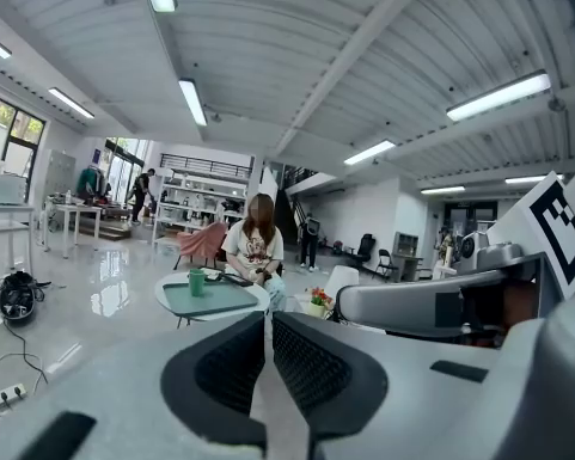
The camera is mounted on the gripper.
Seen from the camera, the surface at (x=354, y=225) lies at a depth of 5.75m.
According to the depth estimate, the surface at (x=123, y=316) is 1.12m from the camera.
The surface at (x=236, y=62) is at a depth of 1.67m.
